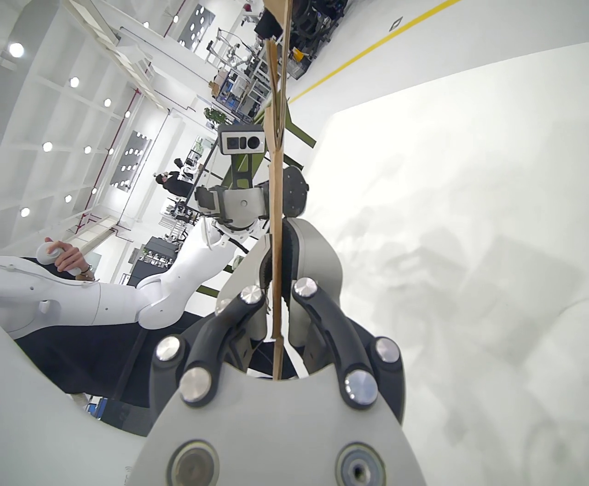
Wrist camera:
(1) Could you figure out which of the surface at (418, 168) and the carton near (275, 193) is farther away?
Solution: the surface at (418, 168)
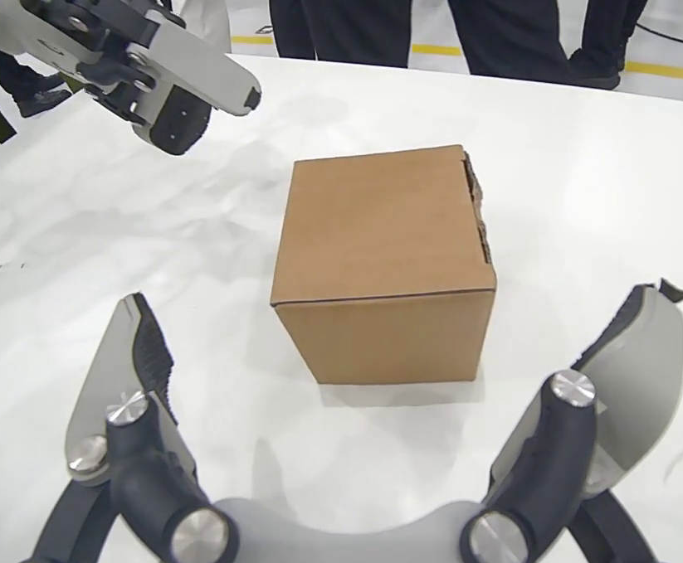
(2) Could you figure out which of the surface at (284, 157) and the carton near (387, 262) is farther away?
Solution: the surface at (284, 157)
